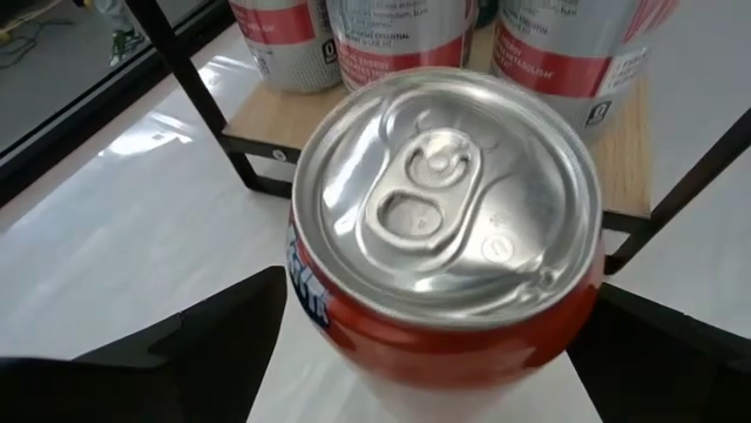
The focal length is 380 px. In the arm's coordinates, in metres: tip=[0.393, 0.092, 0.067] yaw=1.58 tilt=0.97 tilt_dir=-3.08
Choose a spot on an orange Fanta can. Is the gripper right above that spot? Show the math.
Orange Fanta can: pixel (446, 240)
Going straight down, the gripper lands at: (413, 282)
Error right in the picture ≈ 0.006 m
Error up in the picture ≈ -0.014 m (measured in the arm's xy plane; from this camera angle, the point appears above the landing spot)
Picture right, in the arm's axes = (cos(yaw), sin(yaw)) = (cos(1.58), sin(1.58)) = (-0.009, 1.000)
Picture up, in the arm's axes = (-sin(yaw), cos(yaw)) = (-1.000, -0.009)
Move = error right · picture right + error up · picture up = 0.006 · (-0.009, 1.000) + (-0.014) · (-1.000, -0.009) = (0.014, 0.006) m
New position = tip + move = (0.393, 0.092) + (0.014, 0.006) = (0.407, 0.098) m
Length of the move = √(0.014² + 0.006²) = 0.015 m
Lined up (within 0.02 m)? 0.015 < 0.02, so yes
